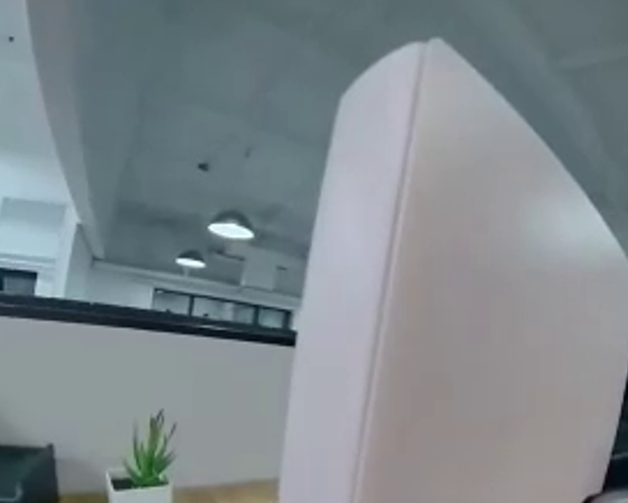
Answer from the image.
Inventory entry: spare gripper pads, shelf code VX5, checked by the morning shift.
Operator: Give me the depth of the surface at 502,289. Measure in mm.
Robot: The depth is 86 millimetres.
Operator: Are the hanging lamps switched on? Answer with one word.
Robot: Yes
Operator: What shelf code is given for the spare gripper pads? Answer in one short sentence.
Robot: The shelf code is VX5.
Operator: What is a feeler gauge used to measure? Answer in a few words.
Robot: Small gaps between parts
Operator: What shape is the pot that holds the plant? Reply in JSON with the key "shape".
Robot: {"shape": "square"}
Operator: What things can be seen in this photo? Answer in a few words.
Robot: Pale pink panel-like object, potted plant, ceiling lamps, partition, windows
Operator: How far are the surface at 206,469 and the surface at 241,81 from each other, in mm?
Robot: approx 3740 millimetres
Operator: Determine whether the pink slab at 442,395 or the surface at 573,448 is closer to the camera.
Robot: The pink slab at 442,395 is closest.
